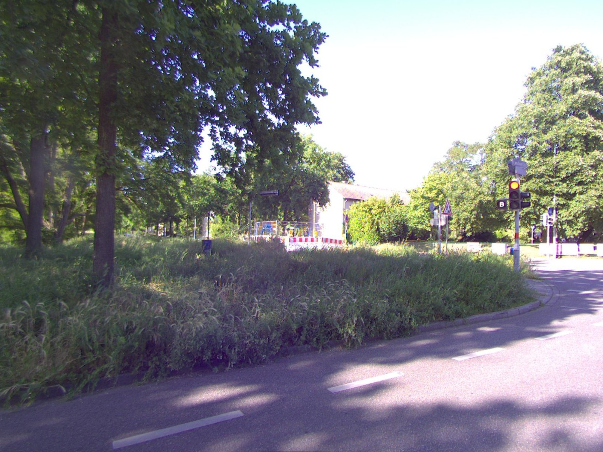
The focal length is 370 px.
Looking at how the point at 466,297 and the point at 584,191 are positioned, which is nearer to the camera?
the point at 466,297

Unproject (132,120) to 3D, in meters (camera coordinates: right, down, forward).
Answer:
(-2.47, -1.48, 5.44)

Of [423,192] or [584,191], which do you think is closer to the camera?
[584,191]

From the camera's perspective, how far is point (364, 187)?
65711mm

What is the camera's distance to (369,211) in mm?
50493

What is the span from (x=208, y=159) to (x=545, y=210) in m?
28.1

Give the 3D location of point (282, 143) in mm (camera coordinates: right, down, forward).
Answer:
(-314, -1274, 5989)

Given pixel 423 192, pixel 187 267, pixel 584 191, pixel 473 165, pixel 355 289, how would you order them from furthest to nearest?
pixel 473 165 → pixel 423 192 → pixel 584 191 → pixel 187 267 → pixel 355 289

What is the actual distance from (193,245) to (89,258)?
1236cm

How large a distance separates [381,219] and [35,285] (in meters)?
44.3

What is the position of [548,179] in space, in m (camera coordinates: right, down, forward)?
(19.03, -3.41, 28.57)

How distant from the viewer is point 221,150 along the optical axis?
25.1 ft

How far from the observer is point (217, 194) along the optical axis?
1537 inches

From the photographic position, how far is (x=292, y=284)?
22.8 feet

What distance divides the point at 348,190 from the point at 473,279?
5368cm

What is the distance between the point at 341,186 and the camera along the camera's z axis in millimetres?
61288

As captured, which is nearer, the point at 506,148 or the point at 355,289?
the point at 355,289

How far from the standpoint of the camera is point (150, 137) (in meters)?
7.62

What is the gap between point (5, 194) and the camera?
63.1 ft

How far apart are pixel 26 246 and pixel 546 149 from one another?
33.8m

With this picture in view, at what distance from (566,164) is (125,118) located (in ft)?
102

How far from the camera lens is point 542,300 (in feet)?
29.5

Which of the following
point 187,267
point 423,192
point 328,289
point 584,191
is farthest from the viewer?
point 423,192
